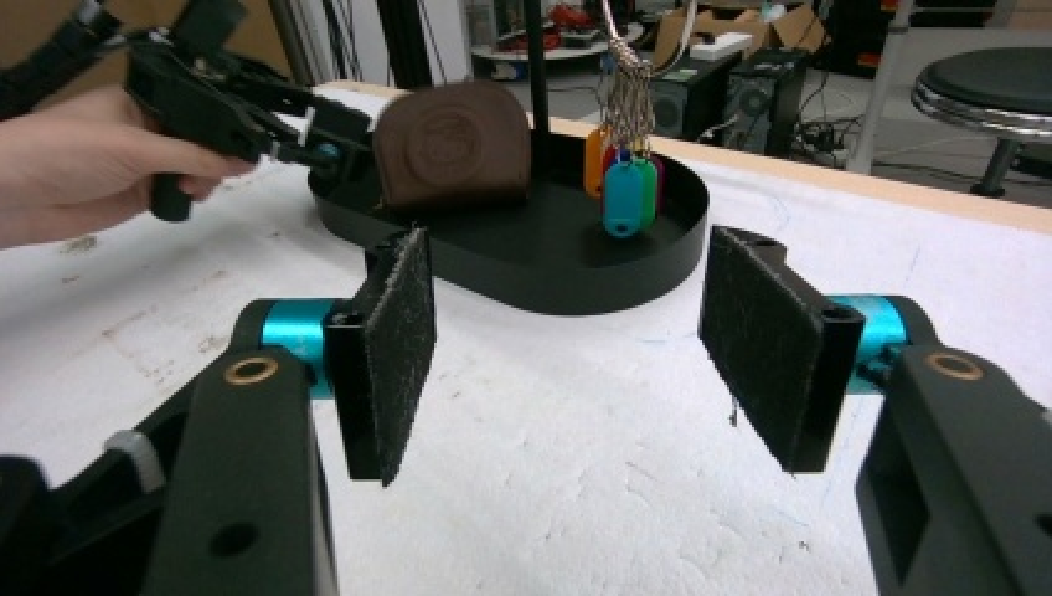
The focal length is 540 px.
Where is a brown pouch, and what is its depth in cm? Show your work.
Position in the image: (450, 135)
Edge pixels: (376, 153), (529, 139)
Size in pixels = √((529 − 376)² + (153 − 139)²) = 154 px
Physical size ≈ 10.2 cm
Distance from the camera = focal length × physical size / size in pixels = 540 × 10.2 / 154 = 35.8 cm
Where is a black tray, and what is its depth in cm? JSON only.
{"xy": [616, 274], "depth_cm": 26.8}
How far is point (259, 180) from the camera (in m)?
0.472
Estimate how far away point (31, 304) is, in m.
0.346
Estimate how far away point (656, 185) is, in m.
0.311
